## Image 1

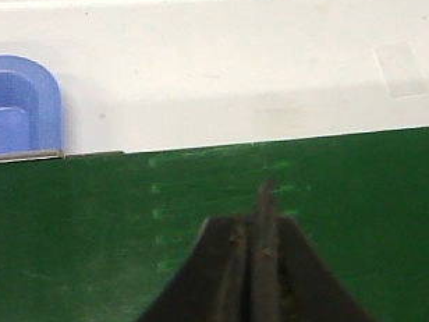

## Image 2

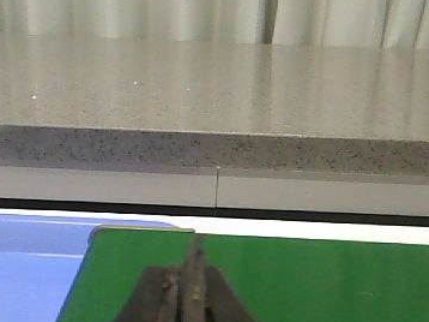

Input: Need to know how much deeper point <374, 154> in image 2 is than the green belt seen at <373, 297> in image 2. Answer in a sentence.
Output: Behind the green belt seen at <373, 297> in image 2, at a greater camera distance, sits point <374, 154> in image 2, by 231 mm.
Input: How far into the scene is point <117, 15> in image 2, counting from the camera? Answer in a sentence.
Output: Point <117, 15> in image 2 is at a depth of 1150 mm.
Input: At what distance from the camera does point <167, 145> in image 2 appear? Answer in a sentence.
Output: The z-distance from the camera to point <167, 145> in image 2 is 606 mm.
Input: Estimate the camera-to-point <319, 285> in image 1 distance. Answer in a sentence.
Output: Point <319, 285> in image 1 has a depth from the camera of 93 mm.
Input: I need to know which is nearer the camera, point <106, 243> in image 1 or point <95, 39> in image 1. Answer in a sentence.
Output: In the depth comparison of point <106, 243> in image 1 and point <95, 39> in image 1, the closer one is point <106, 243> in image 1.
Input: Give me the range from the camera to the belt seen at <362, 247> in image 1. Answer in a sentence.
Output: The belt seen at <362, 247> in image 1 appears at a camera distance of 380 mm.
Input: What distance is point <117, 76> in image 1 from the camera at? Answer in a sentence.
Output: The depth of point <117, 76> in image 1 is 492 mm.
